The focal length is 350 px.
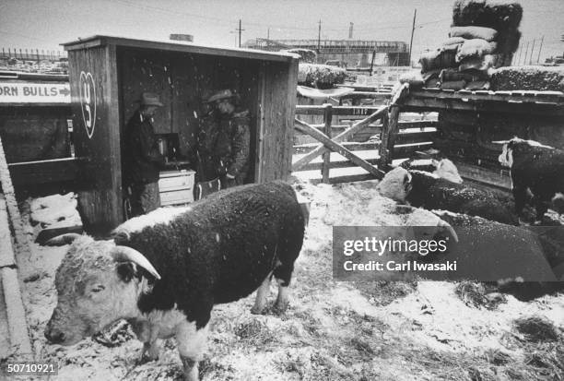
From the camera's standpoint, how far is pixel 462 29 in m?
9.95

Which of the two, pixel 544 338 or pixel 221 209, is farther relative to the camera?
pixel 544 338

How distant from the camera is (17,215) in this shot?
4805 millimetres

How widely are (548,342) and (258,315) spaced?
131 inches

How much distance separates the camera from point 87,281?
2.31 meters

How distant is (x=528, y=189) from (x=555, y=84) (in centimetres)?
239

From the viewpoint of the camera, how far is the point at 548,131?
28.5ft

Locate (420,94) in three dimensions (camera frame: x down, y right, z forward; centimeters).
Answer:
(-276, 400, 1002)

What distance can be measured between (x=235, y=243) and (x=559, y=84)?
8.35m

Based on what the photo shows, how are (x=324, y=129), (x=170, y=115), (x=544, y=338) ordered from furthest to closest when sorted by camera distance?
(x=324, y=129) → (x=170, y=115) → (x=544, y=338)

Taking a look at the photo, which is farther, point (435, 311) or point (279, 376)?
point (435, 311)

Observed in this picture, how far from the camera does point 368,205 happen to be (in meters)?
8.09

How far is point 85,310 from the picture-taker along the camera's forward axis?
7.68 feet

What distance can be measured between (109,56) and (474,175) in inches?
382

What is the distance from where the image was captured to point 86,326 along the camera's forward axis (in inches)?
93.4

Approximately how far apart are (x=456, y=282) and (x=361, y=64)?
48131mm

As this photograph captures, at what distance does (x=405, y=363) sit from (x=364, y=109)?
317 inches

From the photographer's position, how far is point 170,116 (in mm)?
7395

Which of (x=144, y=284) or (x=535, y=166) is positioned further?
(x=535, y=166)

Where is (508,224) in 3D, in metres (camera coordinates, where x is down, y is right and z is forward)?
(0.59, 3.90, 6.00)

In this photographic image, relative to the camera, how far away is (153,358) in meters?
3.35

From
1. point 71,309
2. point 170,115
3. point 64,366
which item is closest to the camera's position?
point 71,309

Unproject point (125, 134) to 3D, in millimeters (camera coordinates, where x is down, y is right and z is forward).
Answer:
(-902, -2507, 5578)
